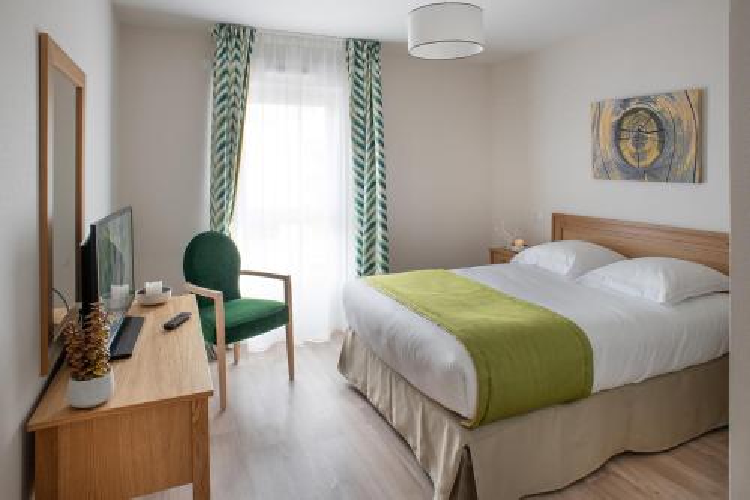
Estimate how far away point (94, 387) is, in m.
1.513
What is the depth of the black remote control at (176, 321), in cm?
242.6
